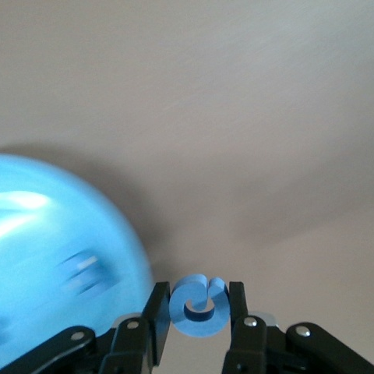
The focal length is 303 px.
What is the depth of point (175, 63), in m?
0.205
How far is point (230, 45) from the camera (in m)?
0.204
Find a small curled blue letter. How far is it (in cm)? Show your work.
Position in the image: (199, 307)
Endpoints: (199, 274), (199, 336)
Span in pixels = 336 - 274 = 62 px
Real span ~ 3.0 cm
Distance = focal length * real span / span in pixels = 303 * 3.0 / 62 = 14.7 cm
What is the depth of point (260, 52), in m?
0.206
